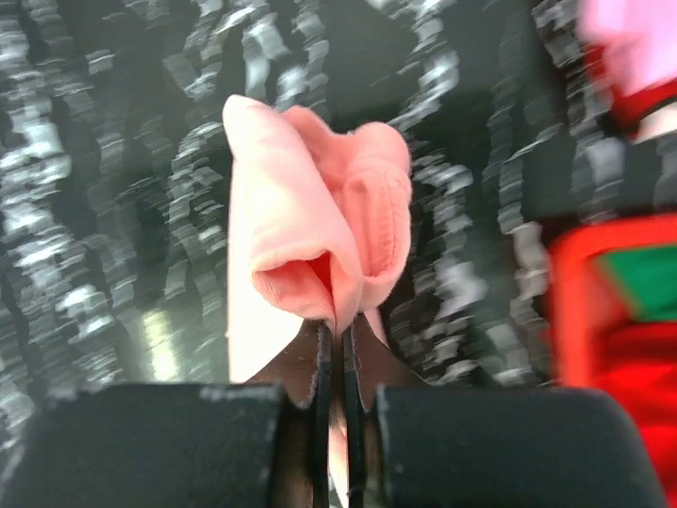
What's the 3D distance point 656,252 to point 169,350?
approximately 0.363 m
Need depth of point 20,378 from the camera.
approximately 0.372 m
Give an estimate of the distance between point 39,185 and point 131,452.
approximately 0.405 m
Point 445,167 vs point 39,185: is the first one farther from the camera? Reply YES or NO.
NO
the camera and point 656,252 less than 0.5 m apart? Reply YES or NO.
YES
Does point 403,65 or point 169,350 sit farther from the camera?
point 169,350
